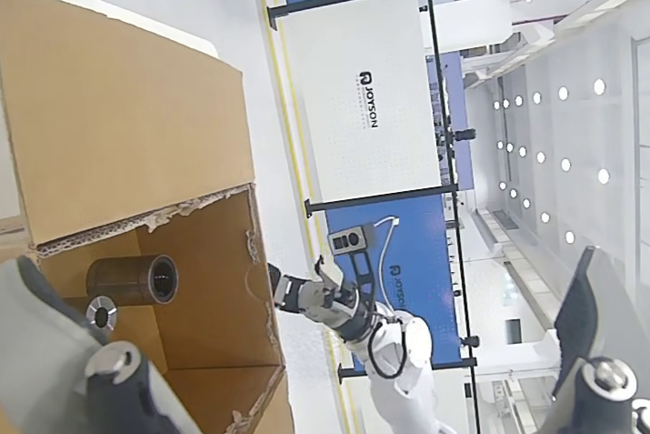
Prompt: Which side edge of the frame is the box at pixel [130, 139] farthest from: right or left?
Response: right

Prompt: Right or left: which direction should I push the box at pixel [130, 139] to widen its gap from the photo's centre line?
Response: left

